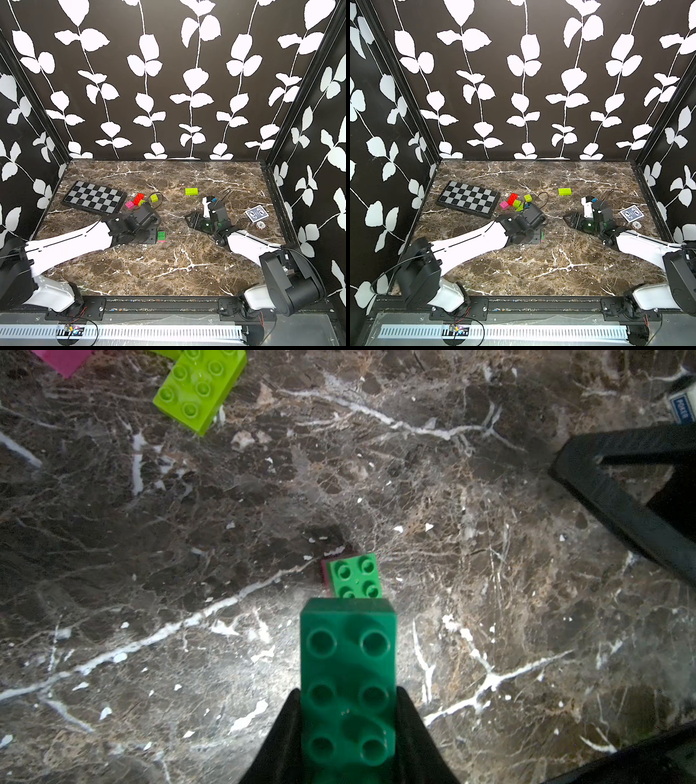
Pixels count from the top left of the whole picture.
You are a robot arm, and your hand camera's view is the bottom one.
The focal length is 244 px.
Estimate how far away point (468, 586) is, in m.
0.225
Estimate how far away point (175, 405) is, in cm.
16.1
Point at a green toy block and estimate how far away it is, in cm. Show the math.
Position in the image: (354, 575)
Edge pixels: (329, 584), (378, 574)
Size in the image = sqrt((378 - 329)**2 + (584 - 574)**2) = 50 px
Actual size ~ 3.3 cm
Distance from the camera = focal length * actual size / size in the image = 244 * 3.3 / 50 = 16.1 cm
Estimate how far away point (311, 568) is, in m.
0.193
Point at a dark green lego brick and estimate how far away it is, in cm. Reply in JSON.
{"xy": [348, 650], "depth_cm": 7.6}
